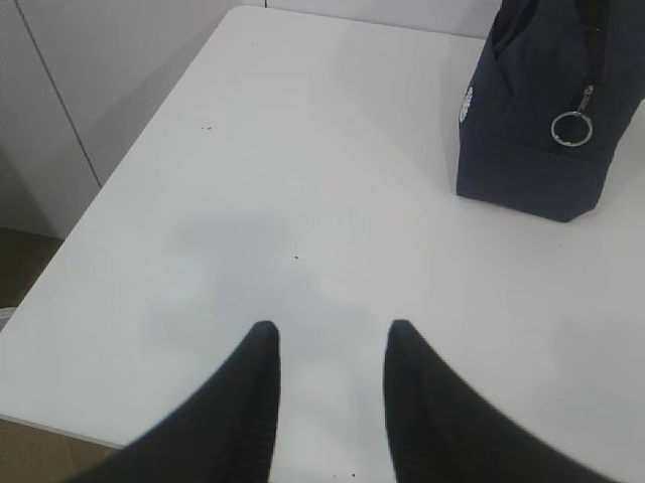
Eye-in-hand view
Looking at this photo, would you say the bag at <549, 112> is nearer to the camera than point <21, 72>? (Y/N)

Y

